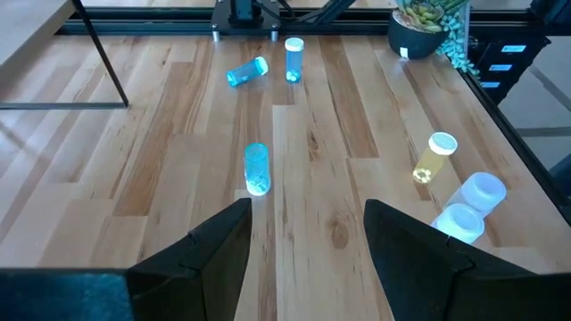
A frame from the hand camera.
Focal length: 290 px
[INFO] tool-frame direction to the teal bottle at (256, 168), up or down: down
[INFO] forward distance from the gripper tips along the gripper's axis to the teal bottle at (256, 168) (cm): 17
